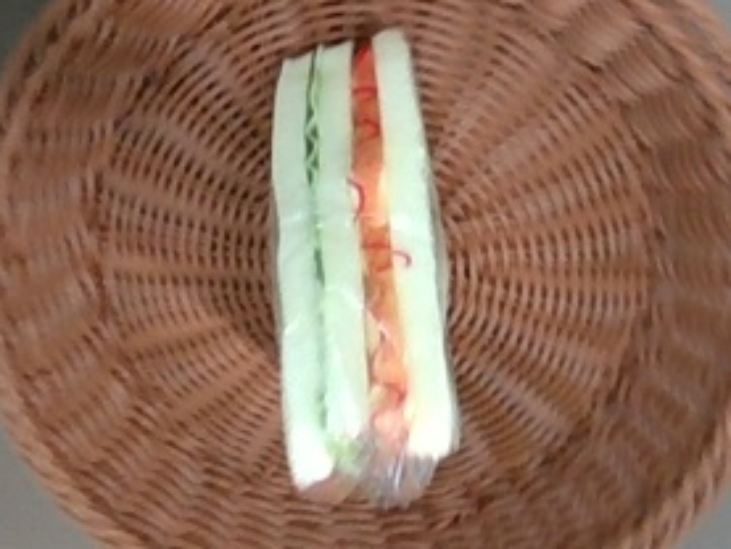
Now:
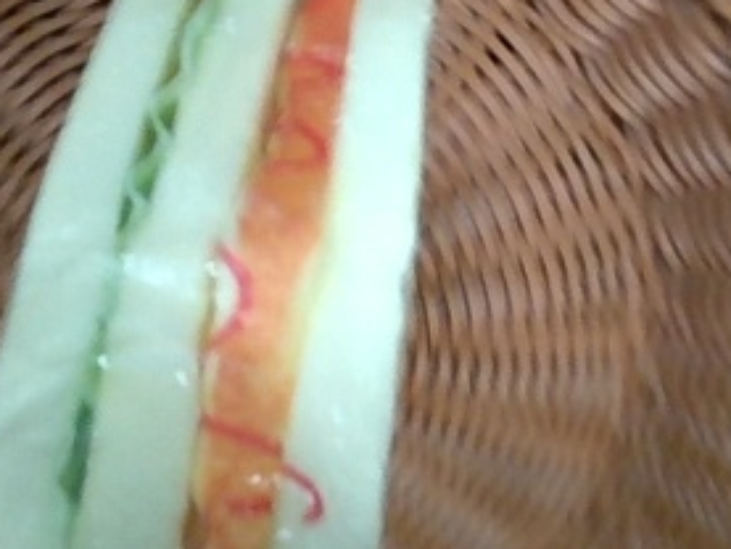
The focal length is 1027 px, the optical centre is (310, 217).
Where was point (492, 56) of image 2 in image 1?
[499, 49]
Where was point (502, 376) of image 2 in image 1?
[557, 245]
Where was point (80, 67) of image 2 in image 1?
[245, 122]
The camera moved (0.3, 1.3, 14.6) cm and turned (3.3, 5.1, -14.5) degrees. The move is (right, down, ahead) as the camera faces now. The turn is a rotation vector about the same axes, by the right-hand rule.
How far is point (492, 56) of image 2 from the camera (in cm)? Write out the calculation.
In image 1: (499, 49)
Lens distortion: small
Without the rotation = (499, 49) rotated by (-3.3, -5.1, 14.5) degrees = (434, 151)
Disparity in y = 151 − 56 = 95 px
Pixels from centre = 151 − 217 = -66 px
Depth = (focal length × move down − pixels from centre × move ahead) ÷ disparity = (1027 × 1.3 − (-66) × 14.6) ÷ 95 = (1335.1 − (-963.6)) ÷ 95 = 2298.7 ÷ 95 = 24.2 cm
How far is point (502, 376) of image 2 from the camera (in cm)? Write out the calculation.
In image 1: (557, 245)
Lens distortion: small
Without the rotation = (557, 245) rotated by (-3.3, -5.1, 14.5) degrees = (442, 352)
Disparity in x = 442 − 502 = -60 px
Pixels from centre = 442 − 310 = 132 px
Depth = (focal length × move right − pixels from centre × move ahead) ÷ disparity = (1027 × 0.3 − 132 × 14.6) ÷ (-60) = (308.1 − 1927.2) ÷ (-60) = -1619.1 ÷ (-60) = 27.0 cm
